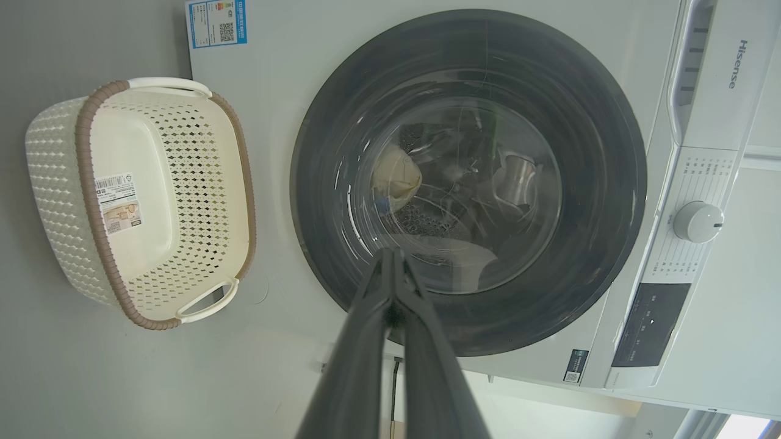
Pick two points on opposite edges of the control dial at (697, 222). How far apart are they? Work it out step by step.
Physical size: about 5.1 cm
Edges: (691, 241), (704, 202)
Apparent size = sqrt((704 - 691)^2 + (241 - 202)^2) = 41 px
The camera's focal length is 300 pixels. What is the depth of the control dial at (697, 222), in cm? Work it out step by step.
Distance from the camera = focal length * physical size / apparent size = 300 * 5.1 / 41 = 37.3 cm
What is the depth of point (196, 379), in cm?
58.6
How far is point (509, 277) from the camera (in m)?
0.46
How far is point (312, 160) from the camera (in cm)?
44.3
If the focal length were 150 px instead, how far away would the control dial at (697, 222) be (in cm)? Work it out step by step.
Distance from the camera = focal length * physical size / apparent size = 150 * 5.1 / 41 = 18.7 cm
